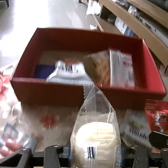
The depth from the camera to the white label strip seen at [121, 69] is 12.1 inches.
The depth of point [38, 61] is 13.7 inches.
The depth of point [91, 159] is 3.9 inches.
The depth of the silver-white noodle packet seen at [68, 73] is 9.6 inches.
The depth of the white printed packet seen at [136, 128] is 9.8 inches.
